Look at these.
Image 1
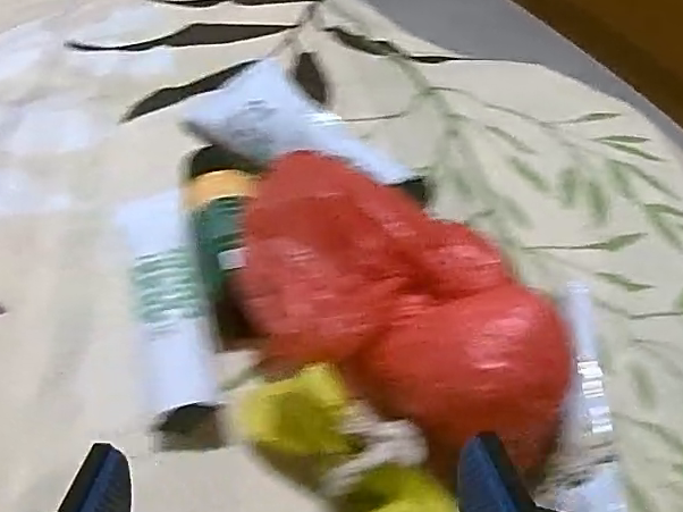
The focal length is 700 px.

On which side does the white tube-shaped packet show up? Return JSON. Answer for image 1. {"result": "left"}
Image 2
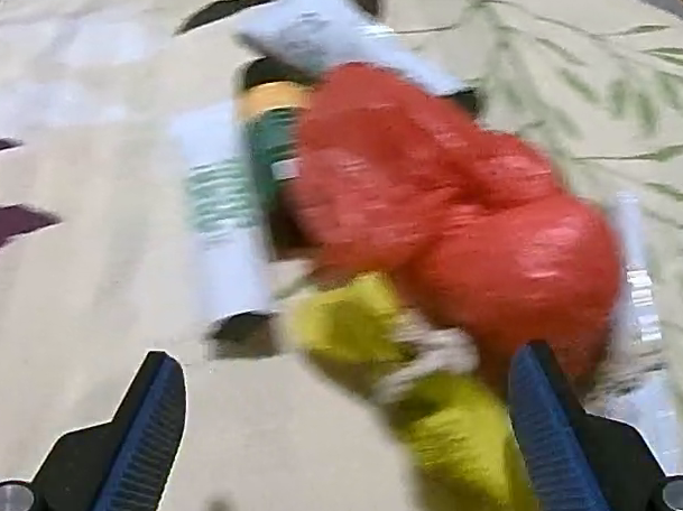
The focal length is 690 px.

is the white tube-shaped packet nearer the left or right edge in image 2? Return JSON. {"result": "left"}
